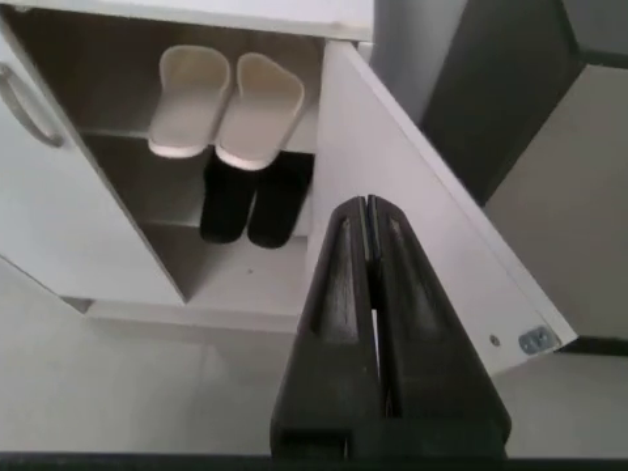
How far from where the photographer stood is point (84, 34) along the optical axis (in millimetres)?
600

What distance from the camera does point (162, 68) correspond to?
0.585 meters

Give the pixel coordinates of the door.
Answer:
(431, 236)

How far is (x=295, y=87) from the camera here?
58.8cm

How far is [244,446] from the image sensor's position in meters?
0.966

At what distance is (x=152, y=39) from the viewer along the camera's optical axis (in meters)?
0.607

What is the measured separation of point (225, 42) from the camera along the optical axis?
596mm

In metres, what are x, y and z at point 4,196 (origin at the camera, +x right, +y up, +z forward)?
(-0.443, 0.056, 0.634)

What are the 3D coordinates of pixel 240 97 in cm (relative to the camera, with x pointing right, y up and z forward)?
(-10.1, 19.0, 59.5)

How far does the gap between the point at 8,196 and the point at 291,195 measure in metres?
0.413

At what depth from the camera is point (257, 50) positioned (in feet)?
1.950

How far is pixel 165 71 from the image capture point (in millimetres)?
585
